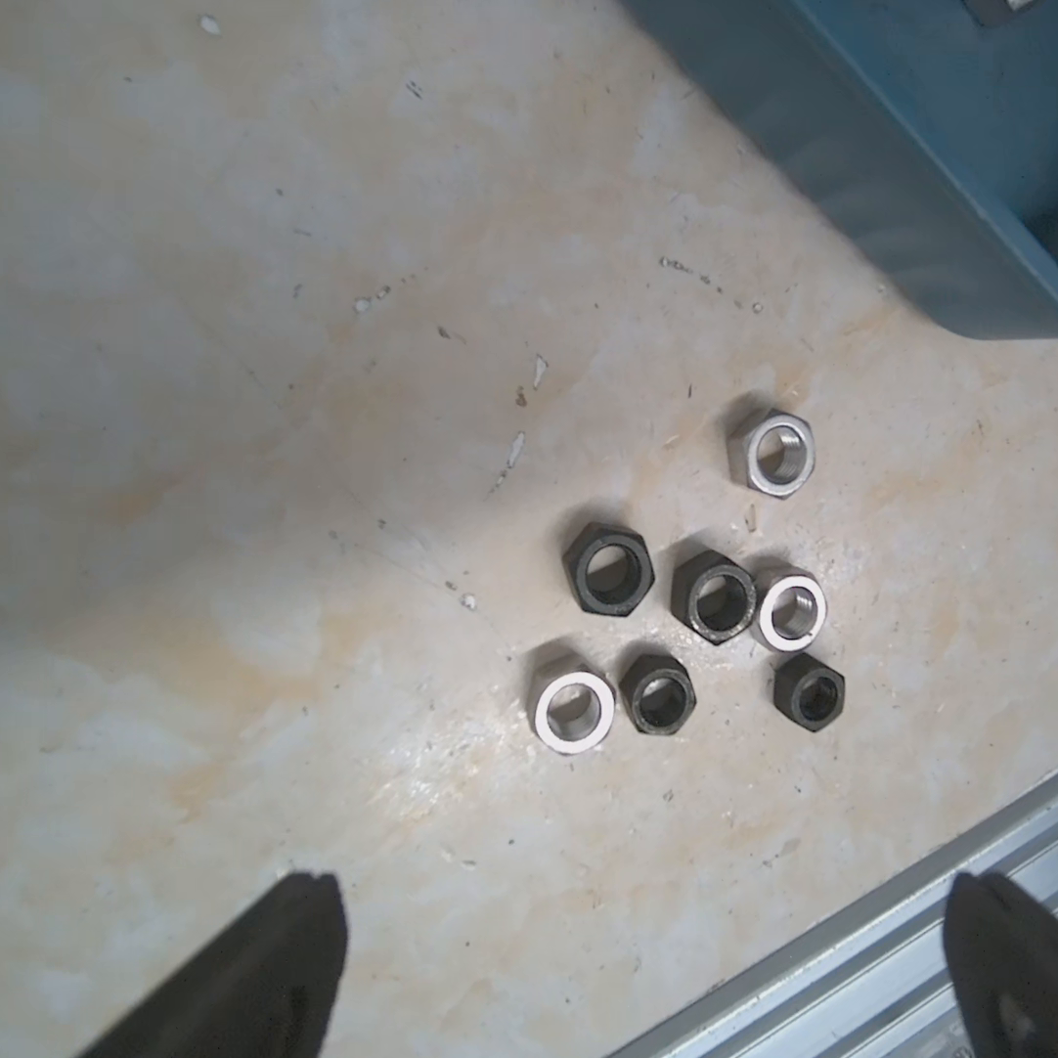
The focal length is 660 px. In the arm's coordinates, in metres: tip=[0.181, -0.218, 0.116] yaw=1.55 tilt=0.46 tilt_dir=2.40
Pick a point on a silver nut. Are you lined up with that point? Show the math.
Silver nut: pixel (774, 454)
Spot straight below the gripper: (515, 654)
Gap right in the picture ~ 0.082 m
Gap up in the picture ~ 0.055 m
Picture right, in the arm's axes = (cos(yaw), sin(yaw)) = (cos(1.55), sin(1.55)) = (0.021, 1.000)
Picture up, in the arm's axes = (-sin(yaw), cos(yaw)) = (-1.000, 0.021)
Move = gap right * picture right + gap up * picture up = 0.082 * (0.021, 1.000) + 0.055 * (-1.000, 0.021) = (-0.053, 0.083) m
Goal = tip + move = (0.181, -0.218) + (-0.053, 0.083) = (0.128, -0.135) m
Length of the move = sqrt((-0.053)**2 + 0.083**2) = 0.098 m
Lined up (within 0.02 m)? 0.098 >= 0.02, so no
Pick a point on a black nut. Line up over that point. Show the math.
Black nut: pixel (808, 686)
Spot straight below the gripper: (515, 654)
Gap right in the picture ~ 0.096 m
Gap up in the picture ~ -0.018 m
Picture right, in the arm's axes = (cos(yaw), sin(yaw)) = (cos(1.55), sin(1.55)) = (0.021, 1.000)
Picture up, in the arm's axes = (-sin(yaw), cos(yaw)) = (-1.000, 0.021)
Move = gap right * picture right + gap up * picture up = 0.096 * (0.021, 1.000) + (-0.018) * (-1.000, 0.021) = (0.020, 0.096) m
Goal = tip + move = (0.181, -0.218) + (0.020, 0.096) = (0.201, -0.122) m
Length of the move = sqrt(0.020**2 + 0.096**2) = 0.098 m
Lined up before moving (within 0.02 m)? 0.098 >= 0.02, so no
